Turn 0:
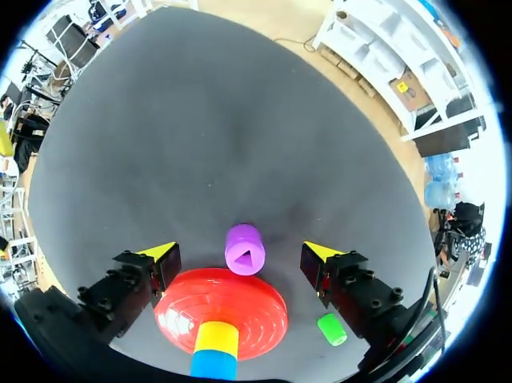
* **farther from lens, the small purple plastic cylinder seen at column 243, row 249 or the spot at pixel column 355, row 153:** The spot at pixel column 355, row 153.
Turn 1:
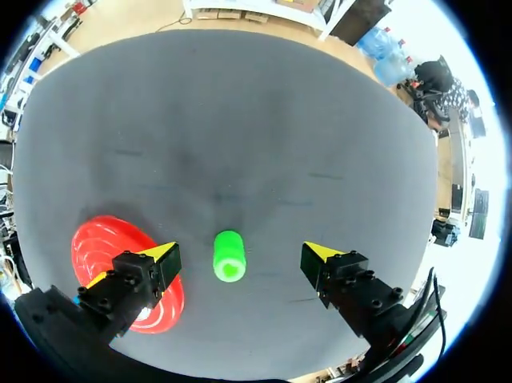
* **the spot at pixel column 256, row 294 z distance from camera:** 166 millimetres.
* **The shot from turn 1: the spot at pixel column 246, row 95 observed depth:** 157 millimetres.
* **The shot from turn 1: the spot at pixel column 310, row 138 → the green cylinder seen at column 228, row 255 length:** 139 millimetres.
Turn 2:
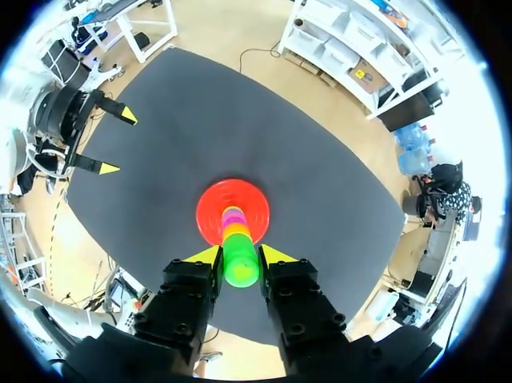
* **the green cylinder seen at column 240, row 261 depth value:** 101 millimetres.
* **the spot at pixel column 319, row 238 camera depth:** 412 millimetres.
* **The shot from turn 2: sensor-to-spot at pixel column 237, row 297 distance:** 382 millimetres.
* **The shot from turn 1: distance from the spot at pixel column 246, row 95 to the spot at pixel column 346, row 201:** 164 millimetres.
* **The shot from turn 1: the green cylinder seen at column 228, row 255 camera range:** 115 millimetres.
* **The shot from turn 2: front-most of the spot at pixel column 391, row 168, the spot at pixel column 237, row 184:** The spot at pixel column 237, row 184.
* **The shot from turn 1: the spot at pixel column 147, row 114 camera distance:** 147 millimetres.
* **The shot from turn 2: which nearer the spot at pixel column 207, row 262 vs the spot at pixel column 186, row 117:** The spot at pixel column 207, row 262.
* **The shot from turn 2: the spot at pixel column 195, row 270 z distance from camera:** 79 millimetres.
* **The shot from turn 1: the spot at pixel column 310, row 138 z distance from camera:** 165 millimetres.
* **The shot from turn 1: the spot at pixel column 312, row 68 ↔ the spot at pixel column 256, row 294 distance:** 284 millimetres.
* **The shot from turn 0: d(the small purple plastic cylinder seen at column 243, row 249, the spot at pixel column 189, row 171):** 98 millimetres.
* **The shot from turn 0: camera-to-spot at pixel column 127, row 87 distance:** 167 millimetres.
